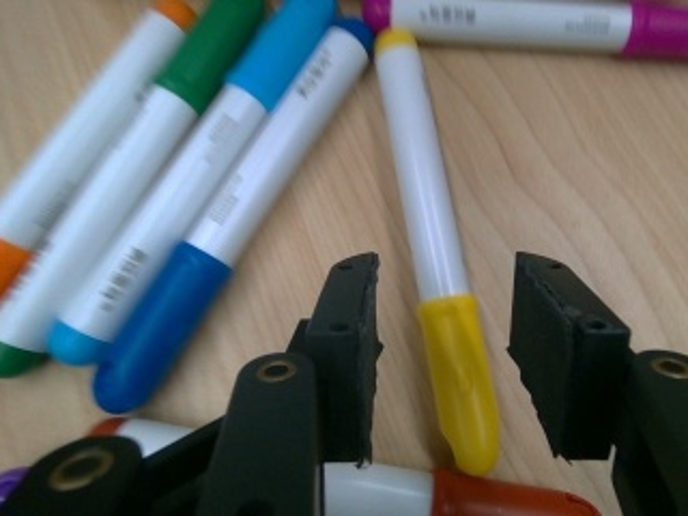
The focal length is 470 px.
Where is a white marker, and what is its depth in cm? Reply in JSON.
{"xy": [448, 317], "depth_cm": 12.8}
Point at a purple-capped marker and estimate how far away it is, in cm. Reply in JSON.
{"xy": [639, 29], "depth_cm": 15.5}
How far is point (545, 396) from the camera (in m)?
0.082
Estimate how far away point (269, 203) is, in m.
0.138
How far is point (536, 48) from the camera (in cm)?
16.6
